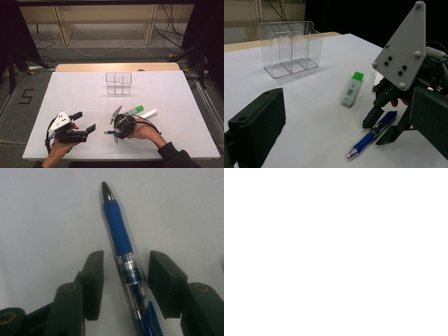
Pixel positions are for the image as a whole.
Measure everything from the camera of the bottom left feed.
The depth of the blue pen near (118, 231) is ten centimetres.
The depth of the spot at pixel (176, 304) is seven centimetres.
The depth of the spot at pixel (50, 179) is twelve centimetres.
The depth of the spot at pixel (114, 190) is twelve centimetres.
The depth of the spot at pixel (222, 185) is eleven centimetres.
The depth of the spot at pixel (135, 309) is ten centimetres.
